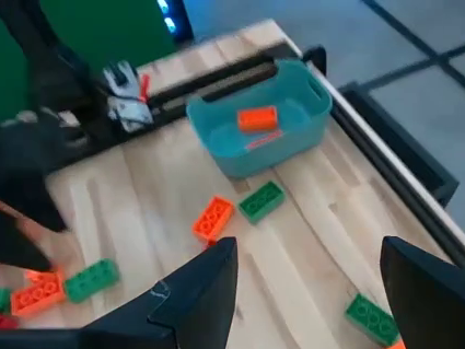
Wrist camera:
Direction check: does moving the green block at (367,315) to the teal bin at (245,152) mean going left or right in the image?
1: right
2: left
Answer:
2
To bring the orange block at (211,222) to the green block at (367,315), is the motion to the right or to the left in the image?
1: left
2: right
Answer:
2
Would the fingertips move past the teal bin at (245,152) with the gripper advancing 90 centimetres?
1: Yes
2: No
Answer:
1
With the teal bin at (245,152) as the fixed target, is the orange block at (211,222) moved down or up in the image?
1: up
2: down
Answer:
1
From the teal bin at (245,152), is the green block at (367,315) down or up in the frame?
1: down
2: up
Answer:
1
